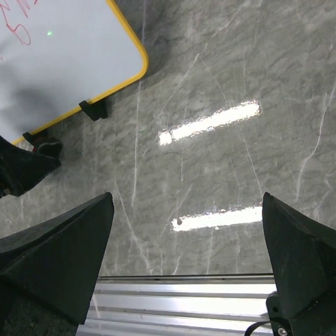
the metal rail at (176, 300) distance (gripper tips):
28.5cm
